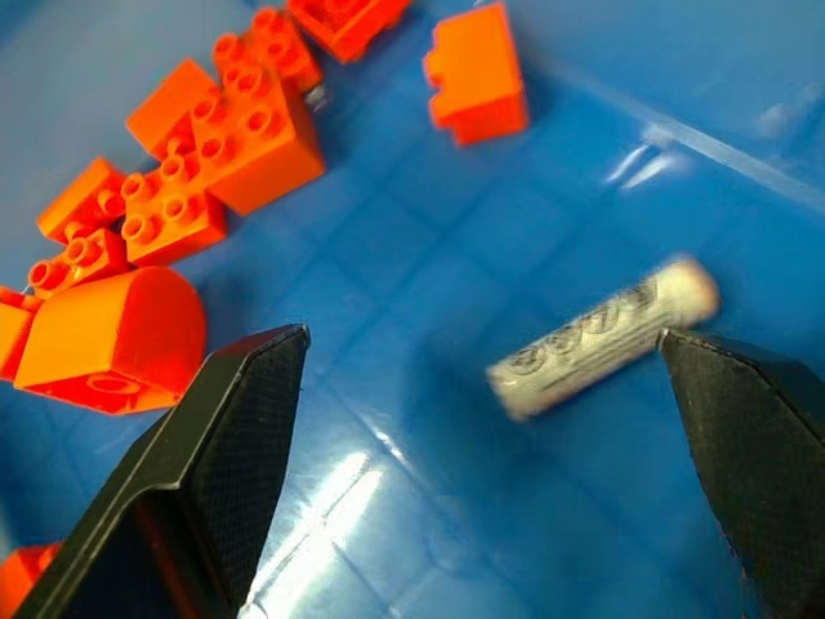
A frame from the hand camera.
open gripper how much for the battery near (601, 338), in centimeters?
1.4 centimeters
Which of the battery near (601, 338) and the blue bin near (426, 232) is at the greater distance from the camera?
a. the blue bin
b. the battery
a. the blue bin
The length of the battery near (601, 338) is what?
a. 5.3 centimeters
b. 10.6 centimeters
a. 5.3 centimeters
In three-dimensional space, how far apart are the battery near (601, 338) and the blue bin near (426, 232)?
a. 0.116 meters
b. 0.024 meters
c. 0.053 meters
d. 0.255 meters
c. 0.053 meters
